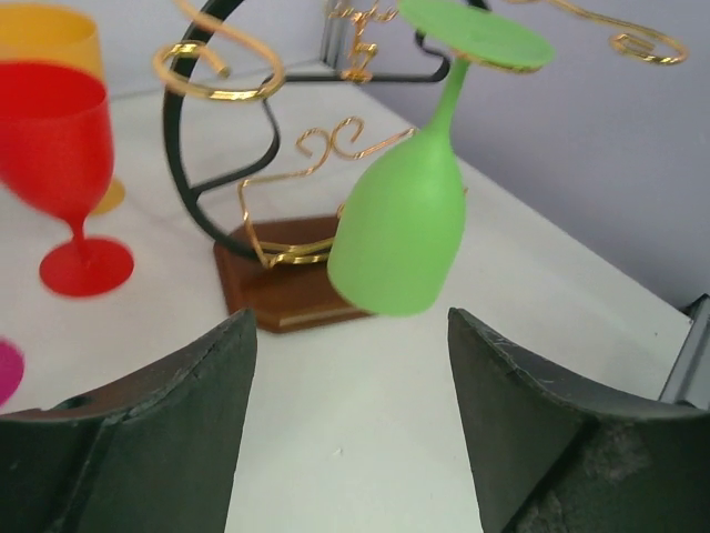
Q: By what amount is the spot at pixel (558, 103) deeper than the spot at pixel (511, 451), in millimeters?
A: 498 mm.
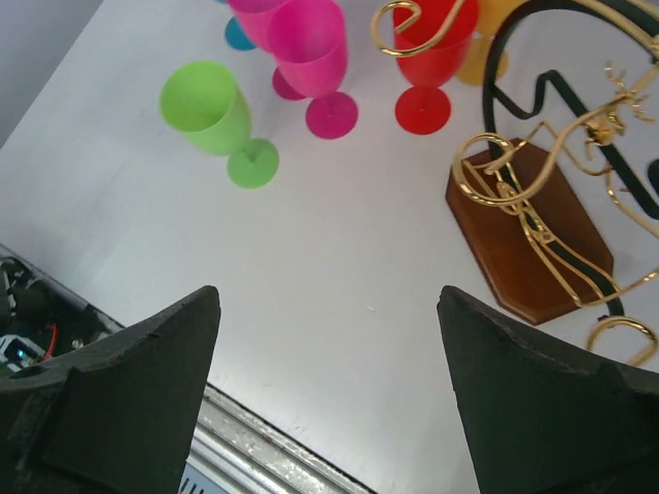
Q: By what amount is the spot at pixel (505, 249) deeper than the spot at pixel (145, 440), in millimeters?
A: 381 mm.
